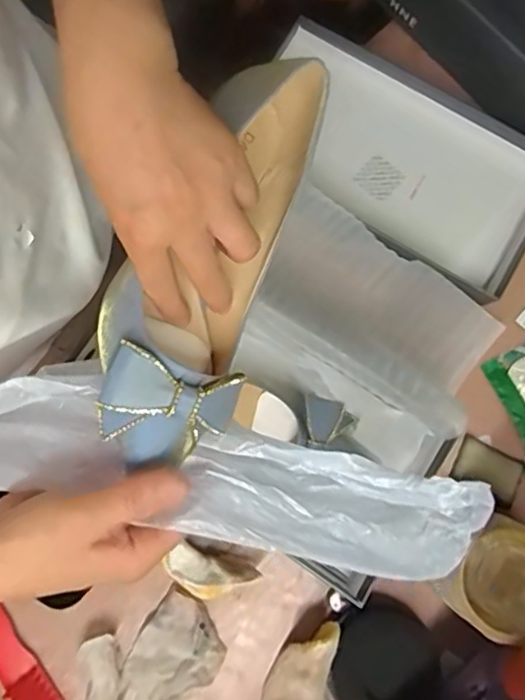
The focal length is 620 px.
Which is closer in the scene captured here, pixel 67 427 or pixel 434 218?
pixel 67 427

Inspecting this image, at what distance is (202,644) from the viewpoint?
0.561m

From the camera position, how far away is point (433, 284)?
0.614 m

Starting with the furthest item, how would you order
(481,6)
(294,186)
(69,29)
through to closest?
(481,6) → (294,186) → (69,29)

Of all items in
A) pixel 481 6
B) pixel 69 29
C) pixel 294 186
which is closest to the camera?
pixel 69 29

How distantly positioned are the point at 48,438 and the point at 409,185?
0.444 metres

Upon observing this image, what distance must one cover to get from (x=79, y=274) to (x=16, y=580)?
19.7 centimetres

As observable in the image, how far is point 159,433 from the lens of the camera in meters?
0.337

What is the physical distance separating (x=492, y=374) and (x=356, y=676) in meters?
0.288

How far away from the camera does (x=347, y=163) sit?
2.044 ft

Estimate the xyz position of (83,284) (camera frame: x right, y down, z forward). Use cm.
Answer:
(-12.9, -4.9, 43.2)

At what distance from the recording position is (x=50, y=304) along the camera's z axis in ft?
1.310

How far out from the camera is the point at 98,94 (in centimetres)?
27.9

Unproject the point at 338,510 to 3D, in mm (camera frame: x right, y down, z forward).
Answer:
(43, 92, 386)

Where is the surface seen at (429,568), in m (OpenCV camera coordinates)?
(0.099, 0.128, 0.403)

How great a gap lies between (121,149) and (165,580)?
0.433 m

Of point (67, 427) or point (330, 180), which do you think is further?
point (330, 180)

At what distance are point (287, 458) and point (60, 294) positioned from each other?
18.4 cm

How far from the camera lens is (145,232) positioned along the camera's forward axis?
0.982 feet

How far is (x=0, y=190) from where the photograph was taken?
31.7 centimetres

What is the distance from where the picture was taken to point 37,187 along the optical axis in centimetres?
35.3

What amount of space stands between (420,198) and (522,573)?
34.8 cm

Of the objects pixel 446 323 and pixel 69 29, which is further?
pixel 446 323
